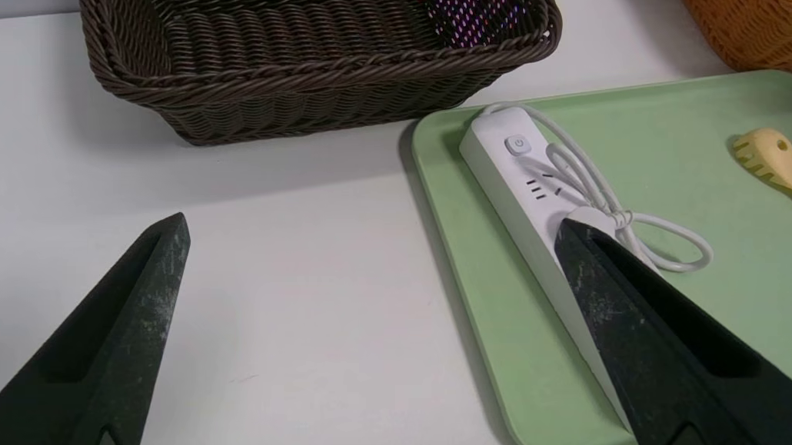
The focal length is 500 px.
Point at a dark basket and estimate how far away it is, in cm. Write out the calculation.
Pixel: (302, 82)
Opposite edges: (88, 56), (547, 56)
Size in the image = 547 - 88 = 459 px
True size ≈ 27.8 cm
Depth = focal length · true size / size in the image = 500 · 27.8 / 459 = 30.3 cm
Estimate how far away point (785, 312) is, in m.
0.351
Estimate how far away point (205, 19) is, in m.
0.420
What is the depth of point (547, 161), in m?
0.353
